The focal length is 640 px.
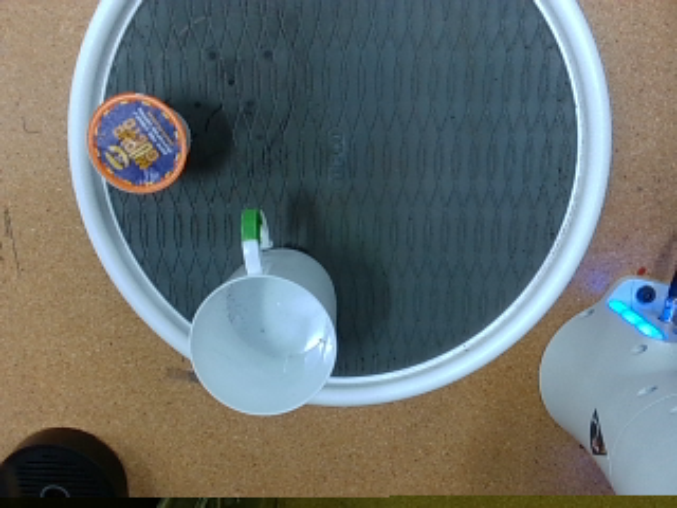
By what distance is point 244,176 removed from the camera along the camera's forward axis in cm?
37.8

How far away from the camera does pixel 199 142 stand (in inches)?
14.71

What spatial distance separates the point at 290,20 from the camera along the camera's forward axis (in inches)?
13.95

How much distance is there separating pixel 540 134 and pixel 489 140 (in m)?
0.03

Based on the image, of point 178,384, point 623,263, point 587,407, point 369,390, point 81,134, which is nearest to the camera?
point 81,134

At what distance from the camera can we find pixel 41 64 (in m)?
0.54

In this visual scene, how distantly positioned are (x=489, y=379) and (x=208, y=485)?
0.959ft

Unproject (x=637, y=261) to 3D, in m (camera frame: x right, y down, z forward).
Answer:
(0.247, 0.007, 0.558)

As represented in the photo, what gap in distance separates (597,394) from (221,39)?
378 millimetres

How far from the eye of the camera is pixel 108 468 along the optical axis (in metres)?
0.61

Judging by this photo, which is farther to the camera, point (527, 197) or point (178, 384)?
point (178, 384)

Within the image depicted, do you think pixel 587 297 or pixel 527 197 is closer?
pixel 527 197

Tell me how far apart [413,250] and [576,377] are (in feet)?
0.79

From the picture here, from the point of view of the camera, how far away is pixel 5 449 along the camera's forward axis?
0.63m

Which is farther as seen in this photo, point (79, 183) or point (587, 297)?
point (587, 297)

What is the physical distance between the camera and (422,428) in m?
0.61

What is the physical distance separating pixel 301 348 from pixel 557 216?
0.17 meters

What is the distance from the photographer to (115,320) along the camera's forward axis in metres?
0.59

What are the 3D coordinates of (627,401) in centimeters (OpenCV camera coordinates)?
(20.1, 10.7, 47.1)

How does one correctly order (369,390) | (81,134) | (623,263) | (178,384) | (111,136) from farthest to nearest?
(178,384)
(623,263)
(369,390)
(81,134)
(111,136)

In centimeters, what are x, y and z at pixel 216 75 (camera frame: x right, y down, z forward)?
(-7.4, -9.9, 36.3)

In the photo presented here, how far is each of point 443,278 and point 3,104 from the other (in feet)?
1.33

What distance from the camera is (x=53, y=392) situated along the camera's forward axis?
616mm
